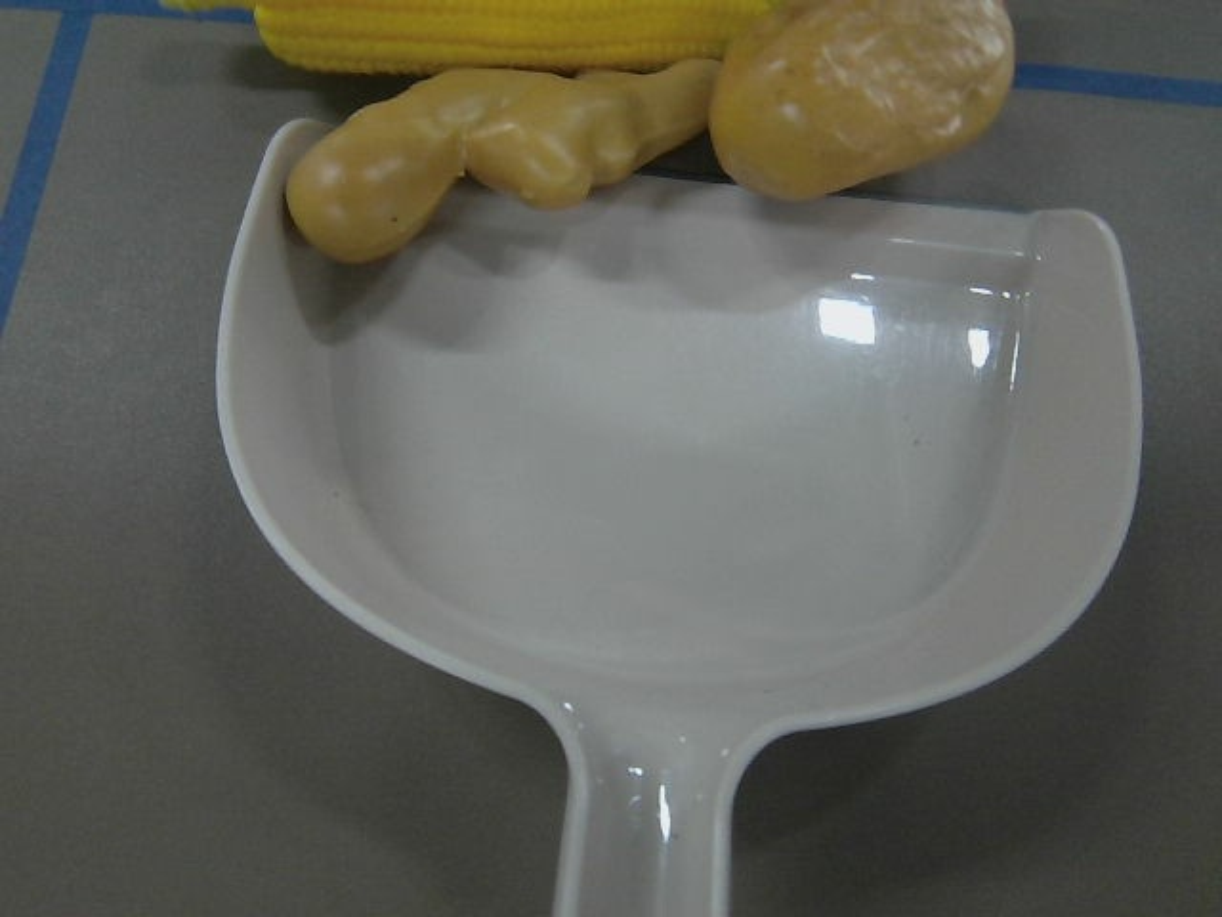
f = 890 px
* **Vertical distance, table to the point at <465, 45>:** 2.7 centimeters
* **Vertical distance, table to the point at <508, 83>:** 3.3 centimeters
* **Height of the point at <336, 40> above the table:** 2.5 centimeters
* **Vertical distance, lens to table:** 24.1 centimeters
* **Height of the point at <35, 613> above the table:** 0.0 centimeters
